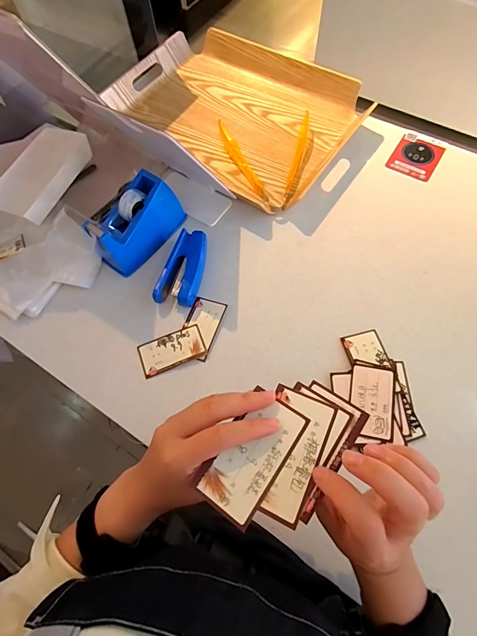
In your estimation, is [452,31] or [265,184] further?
[452,31]

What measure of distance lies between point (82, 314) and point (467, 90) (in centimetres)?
195.9

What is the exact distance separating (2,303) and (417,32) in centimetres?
198.2

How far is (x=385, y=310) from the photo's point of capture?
480mm

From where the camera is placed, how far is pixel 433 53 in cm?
156.3

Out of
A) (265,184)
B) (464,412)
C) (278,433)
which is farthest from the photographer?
(265,184)

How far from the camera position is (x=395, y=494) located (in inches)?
8.03

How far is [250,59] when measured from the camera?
68.3 cm

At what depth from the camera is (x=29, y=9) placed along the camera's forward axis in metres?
0.871

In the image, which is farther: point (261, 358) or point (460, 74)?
point (460, 74)

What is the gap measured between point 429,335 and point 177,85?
2.135 feet

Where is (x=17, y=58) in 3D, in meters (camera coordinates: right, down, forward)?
(-0.334, -0.393, 0.519)

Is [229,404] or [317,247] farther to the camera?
[317,247]

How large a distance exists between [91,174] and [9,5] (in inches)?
23.08

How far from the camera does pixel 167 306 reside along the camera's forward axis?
0.498 metres

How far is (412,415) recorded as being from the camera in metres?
0.420

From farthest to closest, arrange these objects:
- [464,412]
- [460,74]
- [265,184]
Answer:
[460,74]
[265,184]
[464,412]

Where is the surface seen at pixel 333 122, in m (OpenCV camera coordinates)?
(0.173, -0.354, 0.622)

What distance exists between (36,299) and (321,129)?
55.4cm

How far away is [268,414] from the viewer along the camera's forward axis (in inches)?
10.45

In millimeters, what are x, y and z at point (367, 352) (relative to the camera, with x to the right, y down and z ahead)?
(170, 45, 451)

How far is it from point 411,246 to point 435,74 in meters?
1.628

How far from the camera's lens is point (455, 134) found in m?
1.760
